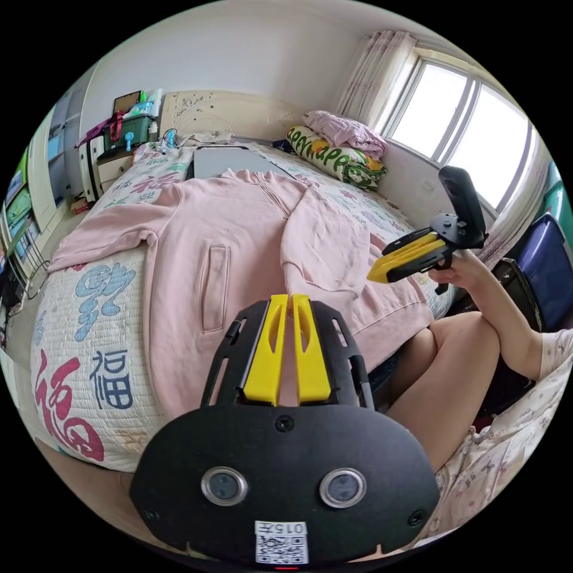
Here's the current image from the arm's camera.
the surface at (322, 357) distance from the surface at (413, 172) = 1929 mm
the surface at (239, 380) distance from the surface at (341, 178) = 1636 mm
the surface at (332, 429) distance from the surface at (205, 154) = 1328 mm
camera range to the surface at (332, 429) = 42 mm
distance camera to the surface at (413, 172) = 1074 mm
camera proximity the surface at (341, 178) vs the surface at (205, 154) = the surface at (205, 154)
